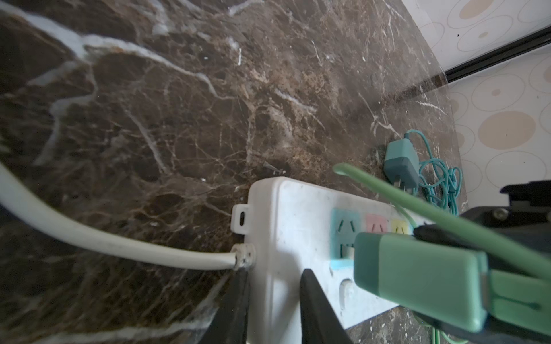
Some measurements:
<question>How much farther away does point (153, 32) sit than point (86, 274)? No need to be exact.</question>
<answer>Close to 27 mm.</answer>
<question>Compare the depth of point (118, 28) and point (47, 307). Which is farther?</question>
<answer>Point (118, 28) is further.</answer>
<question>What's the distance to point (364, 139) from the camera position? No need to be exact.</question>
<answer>Maybe 223 mm.</answer>
